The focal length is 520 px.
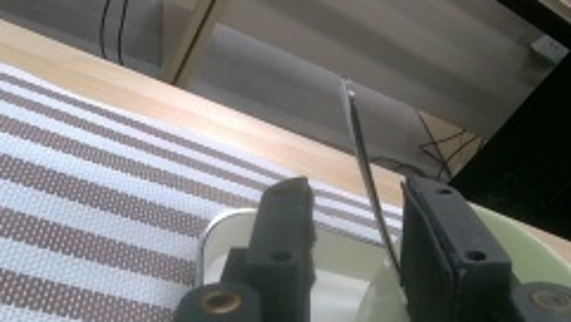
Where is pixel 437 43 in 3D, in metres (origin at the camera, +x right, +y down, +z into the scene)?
(0.444, -0.341, 1.502)

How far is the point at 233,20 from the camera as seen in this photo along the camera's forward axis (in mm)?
1362

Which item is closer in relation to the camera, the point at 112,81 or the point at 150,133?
the point at 150,133

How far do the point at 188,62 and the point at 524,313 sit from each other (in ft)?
4.659

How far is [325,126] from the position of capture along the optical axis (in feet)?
5.545

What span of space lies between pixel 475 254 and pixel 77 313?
0.419 feet

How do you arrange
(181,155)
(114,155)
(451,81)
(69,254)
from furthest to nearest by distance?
(451,81) → (181,155) → (114,155) → (69,254)

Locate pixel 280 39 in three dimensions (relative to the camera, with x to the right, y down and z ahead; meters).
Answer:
(-0.011, -0.329, 1.416)

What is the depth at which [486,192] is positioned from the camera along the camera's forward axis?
1.334m

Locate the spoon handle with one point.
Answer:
(366, 174)

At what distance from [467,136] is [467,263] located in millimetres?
1946

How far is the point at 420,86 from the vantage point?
1602 mm

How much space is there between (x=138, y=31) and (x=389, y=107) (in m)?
0.889

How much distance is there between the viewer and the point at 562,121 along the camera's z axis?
1.196m

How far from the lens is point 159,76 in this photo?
1.435 m

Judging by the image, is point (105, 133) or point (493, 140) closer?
point (105, 133)

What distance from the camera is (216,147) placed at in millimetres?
272

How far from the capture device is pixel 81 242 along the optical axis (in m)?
0.176
